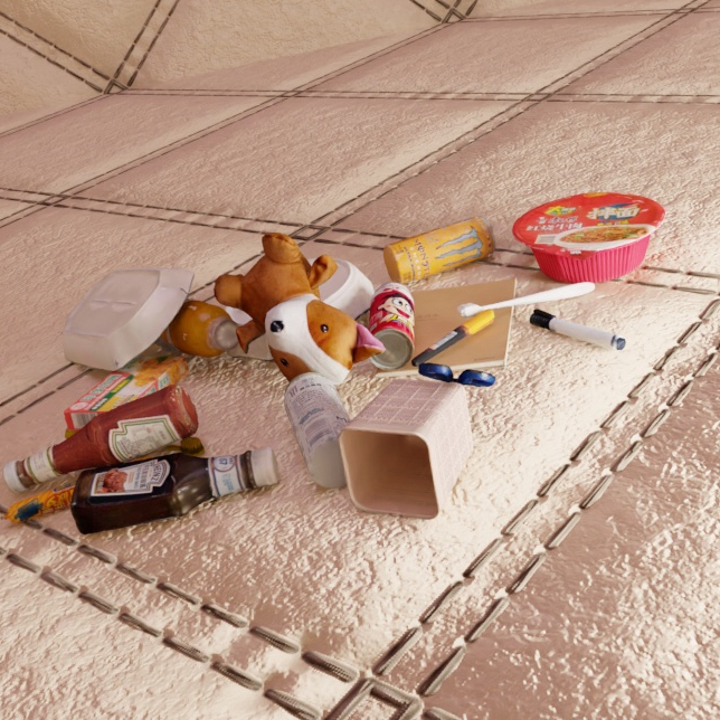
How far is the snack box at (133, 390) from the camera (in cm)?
119.7
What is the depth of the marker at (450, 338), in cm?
117.3
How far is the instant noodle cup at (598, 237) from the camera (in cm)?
131.3
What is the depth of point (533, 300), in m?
1.222
